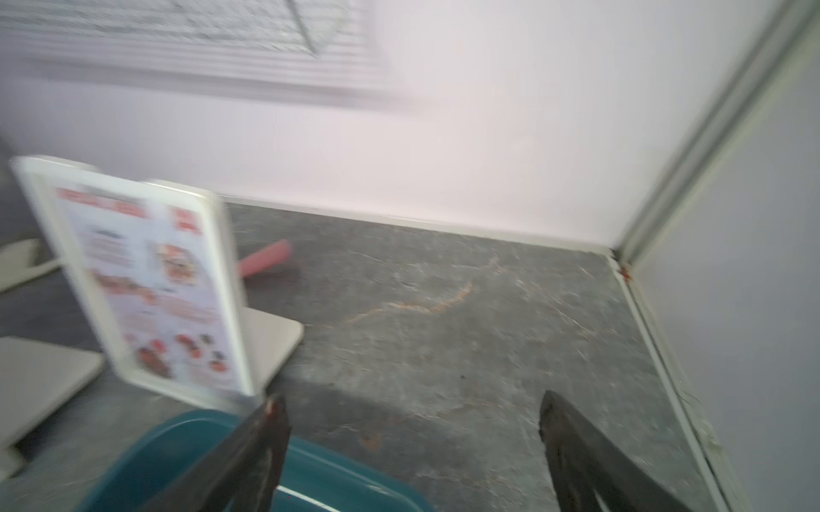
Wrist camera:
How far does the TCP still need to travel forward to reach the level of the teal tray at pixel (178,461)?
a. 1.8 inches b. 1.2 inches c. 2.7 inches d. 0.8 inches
c
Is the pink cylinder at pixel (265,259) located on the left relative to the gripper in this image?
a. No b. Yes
b
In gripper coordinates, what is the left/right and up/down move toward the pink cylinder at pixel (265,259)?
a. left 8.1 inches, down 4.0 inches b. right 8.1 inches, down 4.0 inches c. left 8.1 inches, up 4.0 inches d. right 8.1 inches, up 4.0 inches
a
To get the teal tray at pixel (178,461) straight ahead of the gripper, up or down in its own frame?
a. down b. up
a
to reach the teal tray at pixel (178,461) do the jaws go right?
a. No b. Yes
a
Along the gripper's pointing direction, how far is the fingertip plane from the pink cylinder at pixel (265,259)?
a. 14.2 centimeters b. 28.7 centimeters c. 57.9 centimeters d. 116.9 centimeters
b
